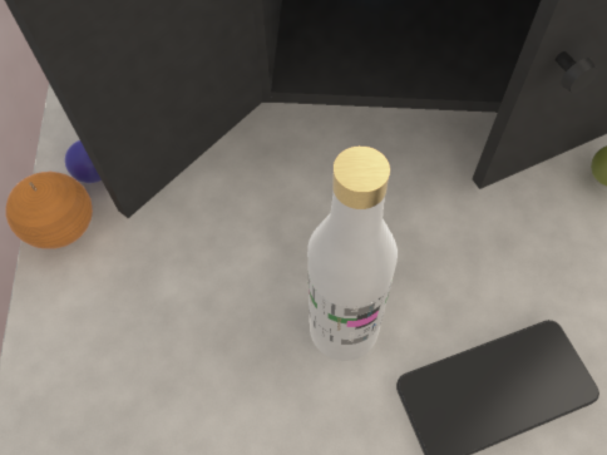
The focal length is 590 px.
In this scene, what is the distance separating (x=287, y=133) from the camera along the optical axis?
0.619 m

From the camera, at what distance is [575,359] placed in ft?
1.578

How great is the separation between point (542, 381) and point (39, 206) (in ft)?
1.444

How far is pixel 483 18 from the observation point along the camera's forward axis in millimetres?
684

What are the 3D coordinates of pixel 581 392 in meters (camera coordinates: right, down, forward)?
(0.225, 0.134, 0.467)

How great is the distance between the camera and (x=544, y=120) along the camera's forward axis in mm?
517

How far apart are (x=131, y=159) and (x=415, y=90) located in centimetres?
30.4

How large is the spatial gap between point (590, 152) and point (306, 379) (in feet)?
1.242

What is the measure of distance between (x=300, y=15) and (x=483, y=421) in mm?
486

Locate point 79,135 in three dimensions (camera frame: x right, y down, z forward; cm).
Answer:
(-17.5, -7.2, 47.0)

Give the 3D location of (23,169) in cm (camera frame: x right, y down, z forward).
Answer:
(-43.9, -9.1, 95.2)

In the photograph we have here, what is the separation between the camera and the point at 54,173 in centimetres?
52.8

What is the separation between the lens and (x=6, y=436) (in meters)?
0.471

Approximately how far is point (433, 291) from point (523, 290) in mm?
82

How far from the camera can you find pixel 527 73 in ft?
1.441

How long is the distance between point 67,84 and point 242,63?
0.192 meters

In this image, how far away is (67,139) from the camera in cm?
61.9

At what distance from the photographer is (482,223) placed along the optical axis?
55.9 centimetres
